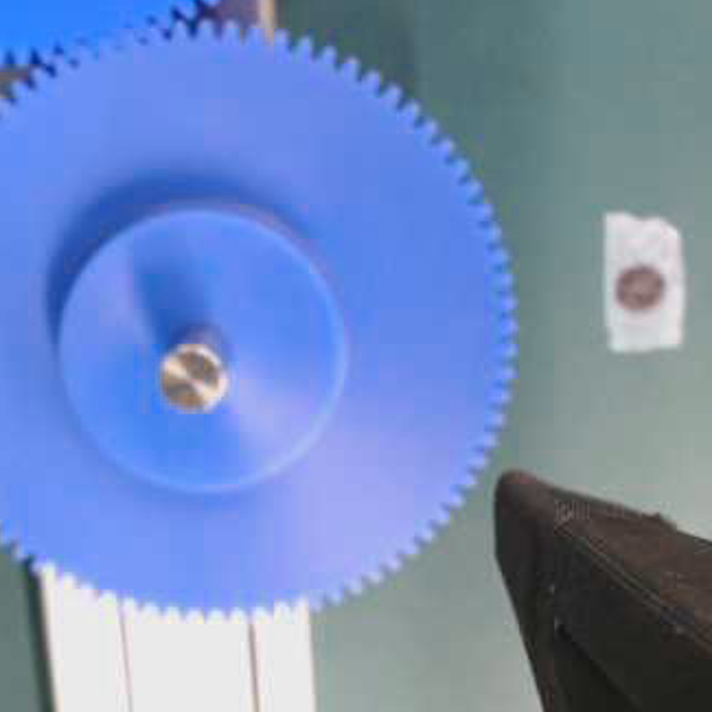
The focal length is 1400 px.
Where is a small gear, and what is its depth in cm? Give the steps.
Pixel: (209, 301)
Edge pixels: (192, 34), (222, 607)
Size in the image = sqrt((222 - 192)^2 + (607 - 34)^2) = 574 px
Physical size ≈ 10.0 cm
Distance = focal length * physical size / size in the image = 1400 * 10.0 / 574 = 24.4 cm
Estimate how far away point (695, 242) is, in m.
0.332
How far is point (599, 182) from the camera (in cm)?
32.8
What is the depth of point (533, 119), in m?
0.324
